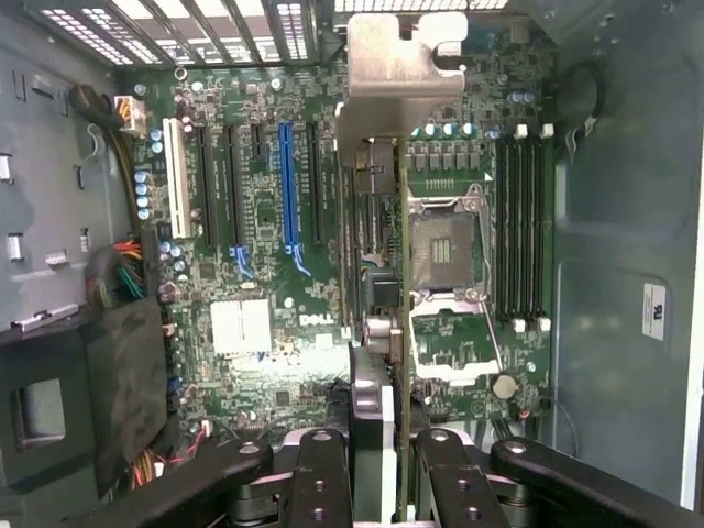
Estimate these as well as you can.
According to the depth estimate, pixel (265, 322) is 33.3cm from the camera.
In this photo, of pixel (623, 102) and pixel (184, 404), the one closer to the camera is pixel (623, 102).
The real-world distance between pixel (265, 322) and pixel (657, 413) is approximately 25.4cm.
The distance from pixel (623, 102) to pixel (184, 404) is 37.1cm.
